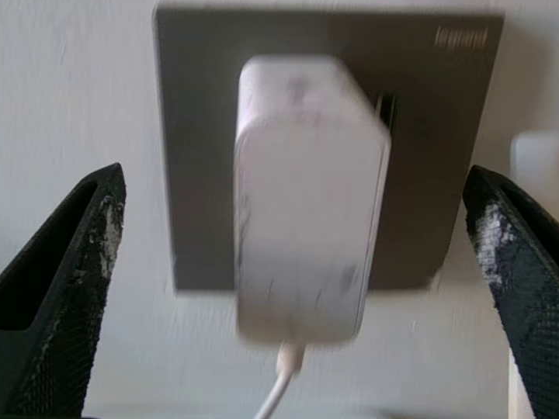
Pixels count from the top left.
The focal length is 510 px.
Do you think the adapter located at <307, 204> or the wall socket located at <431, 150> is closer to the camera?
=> the adapter
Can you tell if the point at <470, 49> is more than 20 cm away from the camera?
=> nope
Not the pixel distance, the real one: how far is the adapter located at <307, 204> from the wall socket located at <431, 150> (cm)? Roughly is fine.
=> 6 cm
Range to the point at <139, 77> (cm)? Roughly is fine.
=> 14 cm
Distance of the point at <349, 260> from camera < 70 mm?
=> nope
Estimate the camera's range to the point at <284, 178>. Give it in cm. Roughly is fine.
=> 10 cm
